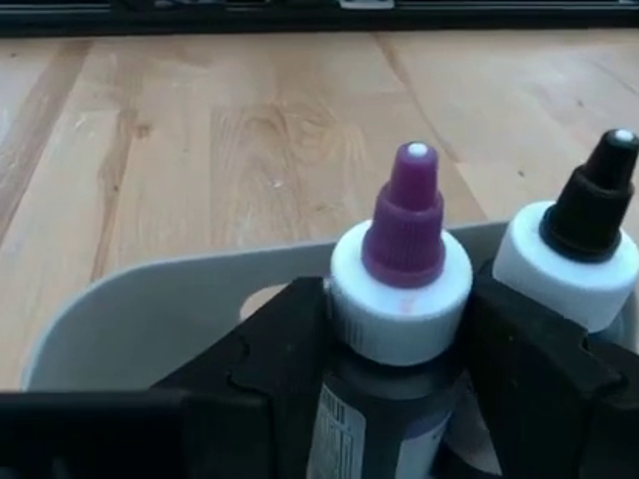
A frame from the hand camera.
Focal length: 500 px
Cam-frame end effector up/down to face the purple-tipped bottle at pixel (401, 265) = up
